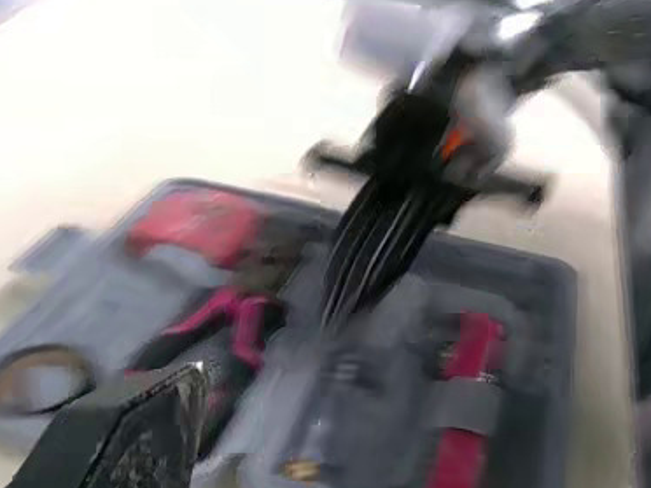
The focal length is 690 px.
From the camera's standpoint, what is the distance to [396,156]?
298mm

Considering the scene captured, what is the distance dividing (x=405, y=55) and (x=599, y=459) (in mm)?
193

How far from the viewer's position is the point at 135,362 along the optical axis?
288 millimetres

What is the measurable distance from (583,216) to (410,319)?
226 mm

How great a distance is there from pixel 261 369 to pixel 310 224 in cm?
11.5

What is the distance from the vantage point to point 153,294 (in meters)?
0.331

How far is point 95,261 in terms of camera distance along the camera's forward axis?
1.158 feet

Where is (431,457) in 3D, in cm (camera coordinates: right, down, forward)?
(4.2, 8.4, 26.2)

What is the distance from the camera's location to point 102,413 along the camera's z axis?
75mm

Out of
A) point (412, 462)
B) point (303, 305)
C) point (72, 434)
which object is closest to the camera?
point (72, 434)

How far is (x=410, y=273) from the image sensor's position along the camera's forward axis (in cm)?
36.2

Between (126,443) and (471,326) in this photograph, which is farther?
(471,326)

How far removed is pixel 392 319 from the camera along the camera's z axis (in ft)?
1.063

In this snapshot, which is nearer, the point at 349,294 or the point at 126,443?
the point at 126,443

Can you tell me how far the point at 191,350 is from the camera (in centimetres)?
29.9

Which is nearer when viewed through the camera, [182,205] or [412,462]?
[412,462]

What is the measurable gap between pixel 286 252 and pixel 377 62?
0.357 feet

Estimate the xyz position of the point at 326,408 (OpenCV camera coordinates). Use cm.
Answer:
(0.1, 6.9, 28.3)

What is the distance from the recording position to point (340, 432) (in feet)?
0.900

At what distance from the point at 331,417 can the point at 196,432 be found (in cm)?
18.6

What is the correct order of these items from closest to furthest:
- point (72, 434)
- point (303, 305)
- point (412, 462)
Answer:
point (72, 434), point (412, 462), point (303, 305)

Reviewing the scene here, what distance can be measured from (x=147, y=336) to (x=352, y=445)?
0.336ft

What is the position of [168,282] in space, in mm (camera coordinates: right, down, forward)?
(-74, 19, 339)
